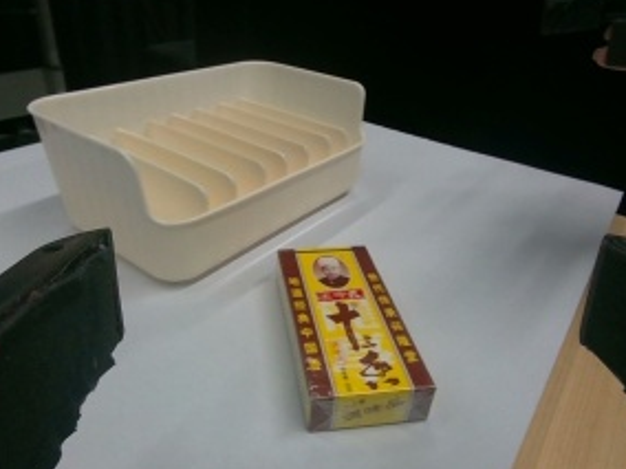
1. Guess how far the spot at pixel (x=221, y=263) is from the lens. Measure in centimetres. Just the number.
32.9
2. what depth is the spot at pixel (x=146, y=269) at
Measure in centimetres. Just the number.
30.1
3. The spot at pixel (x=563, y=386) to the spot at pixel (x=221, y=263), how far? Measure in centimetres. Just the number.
22.2
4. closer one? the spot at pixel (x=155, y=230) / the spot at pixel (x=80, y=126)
spot at pixel (x=155, y=230)
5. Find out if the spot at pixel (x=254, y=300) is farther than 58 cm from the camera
no
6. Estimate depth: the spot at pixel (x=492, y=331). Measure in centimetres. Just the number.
29.0
